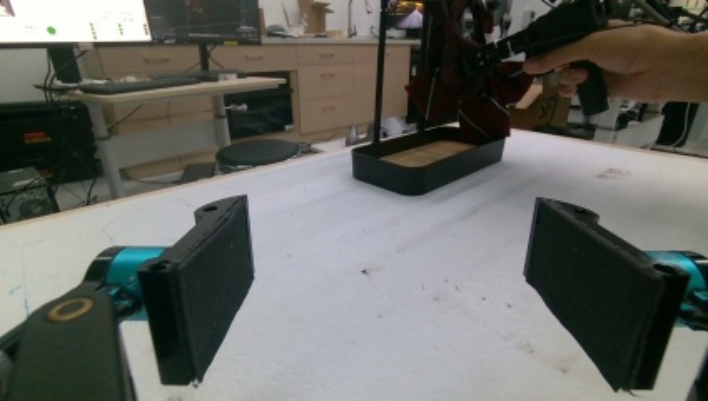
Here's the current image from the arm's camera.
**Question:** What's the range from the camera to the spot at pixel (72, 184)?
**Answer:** 84in.

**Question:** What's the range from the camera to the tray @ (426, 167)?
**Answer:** 14in.

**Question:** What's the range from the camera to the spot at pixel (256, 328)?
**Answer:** 8in.

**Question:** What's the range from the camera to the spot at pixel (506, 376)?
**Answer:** 6in.

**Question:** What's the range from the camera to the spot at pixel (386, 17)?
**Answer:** 15in.

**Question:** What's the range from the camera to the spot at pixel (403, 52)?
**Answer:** 132in.

